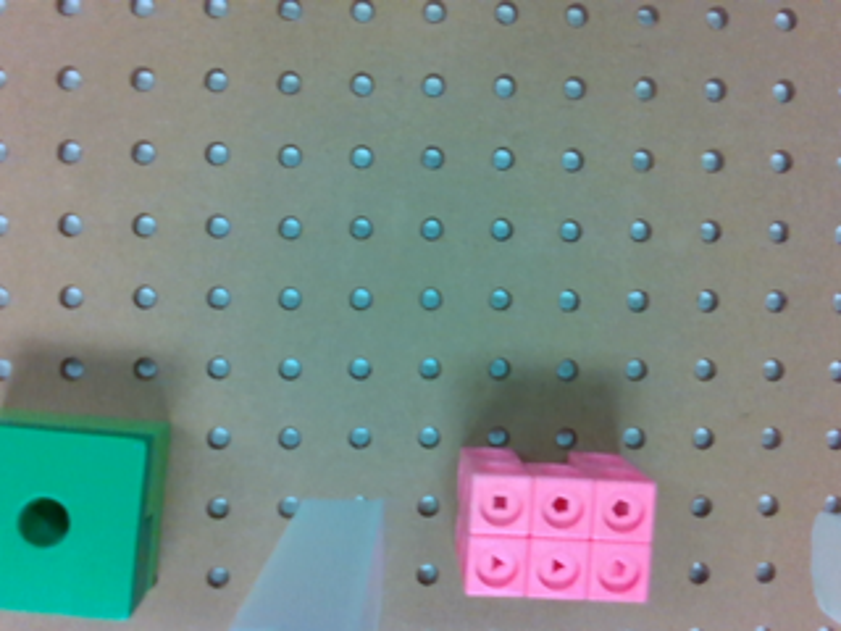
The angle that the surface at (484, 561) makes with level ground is 9 deg.
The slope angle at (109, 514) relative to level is 1 deg.
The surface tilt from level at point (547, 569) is 5 deg.
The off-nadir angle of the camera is 4 deg.
